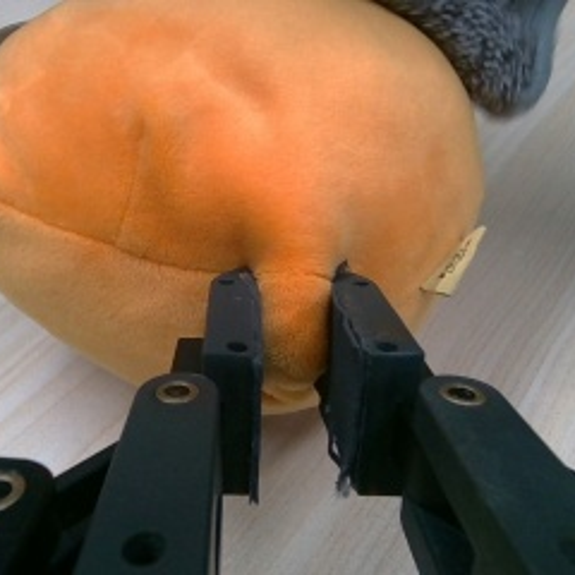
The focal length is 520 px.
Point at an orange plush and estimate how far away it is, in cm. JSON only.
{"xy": [192, 137], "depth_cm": 10.4}
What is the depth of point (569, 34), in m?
0.309
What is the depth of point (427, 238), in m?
0.107
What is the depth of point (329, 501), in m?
0.136
